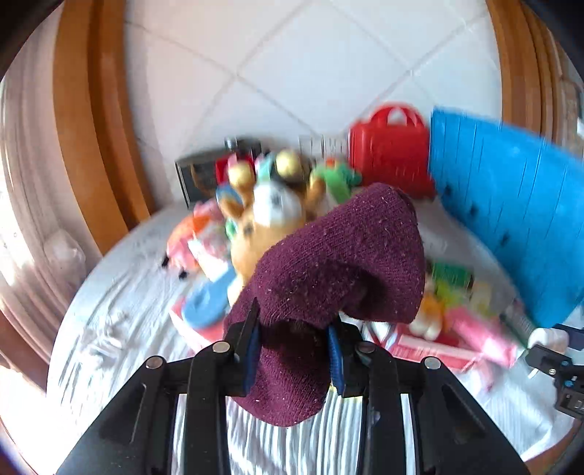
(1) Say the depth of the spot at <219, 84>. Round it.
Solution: approximately 57 centimeters
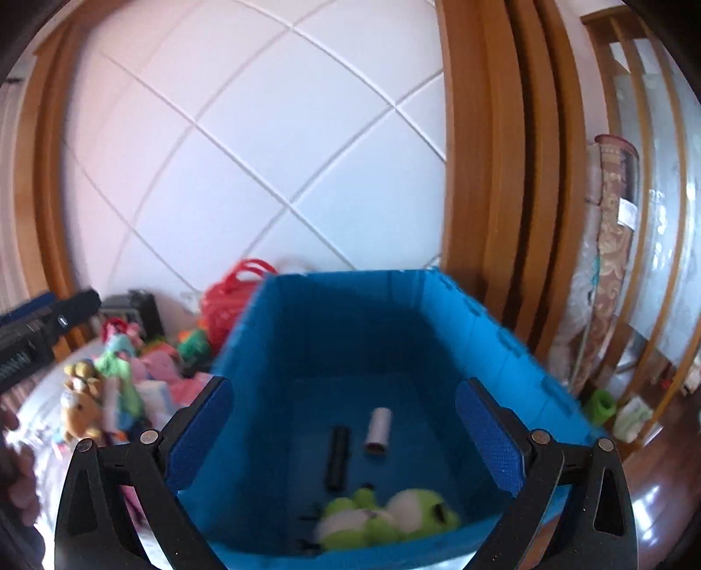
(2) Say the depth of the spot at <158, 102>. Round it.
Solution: approximately 54 centimeters
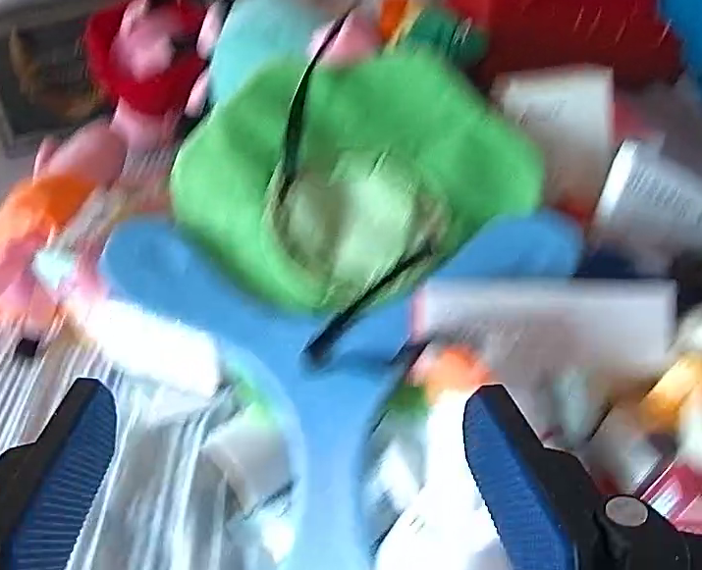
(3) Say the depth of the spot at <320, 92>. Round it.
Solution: approximately 33 centimeters
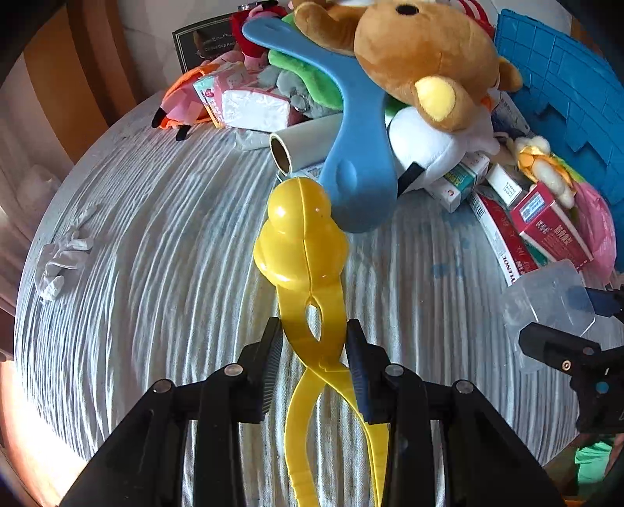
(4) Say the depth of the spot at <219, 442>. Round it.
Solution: approximately 5 centimeters
